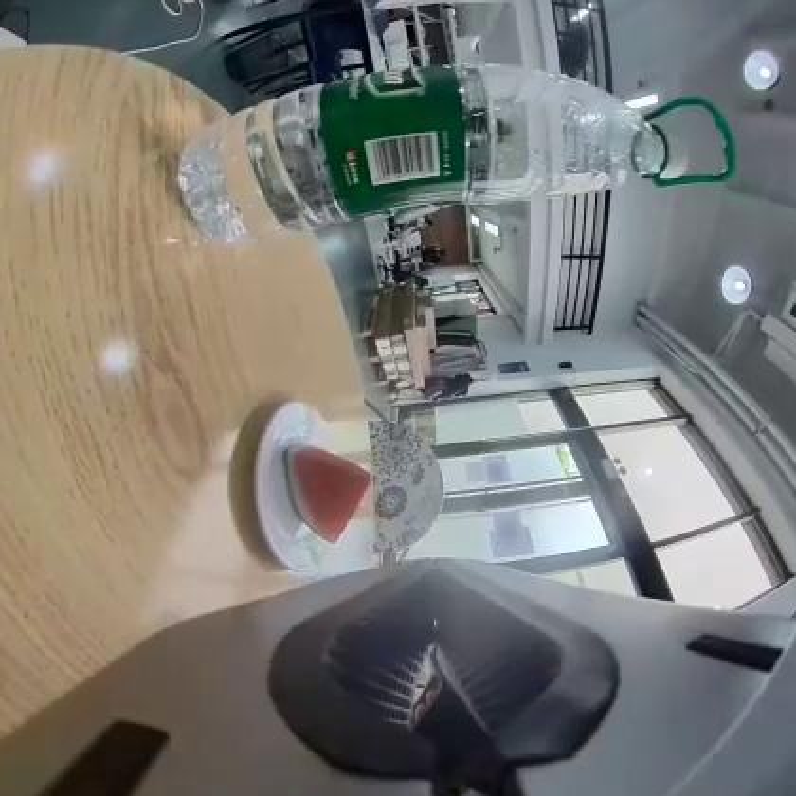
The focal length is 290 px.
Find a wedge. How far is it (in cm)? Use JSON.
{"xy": [332, 491], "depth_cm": 21.8}
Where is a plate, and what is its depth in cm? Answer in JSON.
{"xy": [266, 506], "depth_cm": 17.8}
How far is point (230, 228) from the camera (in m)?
0.126
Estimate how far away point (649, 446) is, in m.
3.060
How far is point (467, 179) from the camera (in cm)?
11.9
